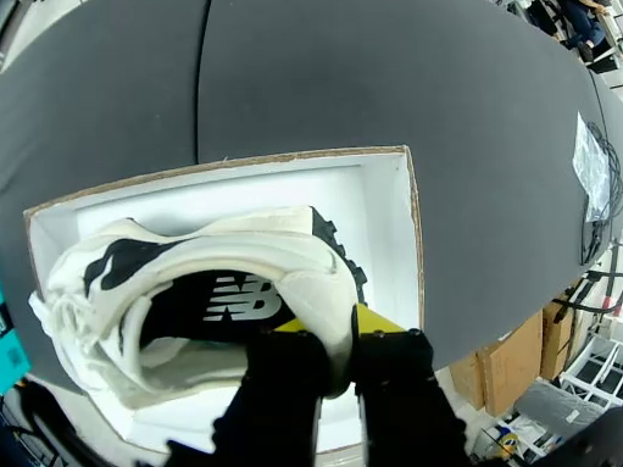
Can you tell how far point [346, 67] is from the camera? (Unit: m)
0.257 m

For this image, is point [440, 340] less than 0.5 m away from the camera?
yes

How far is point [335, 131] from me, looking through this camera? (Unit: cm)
26.6 cm

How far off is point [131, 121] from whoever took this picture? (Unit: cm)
22.9 cm

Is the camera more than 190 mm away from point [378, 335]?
no

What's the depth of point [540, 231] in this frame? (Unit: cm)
33.9 cm

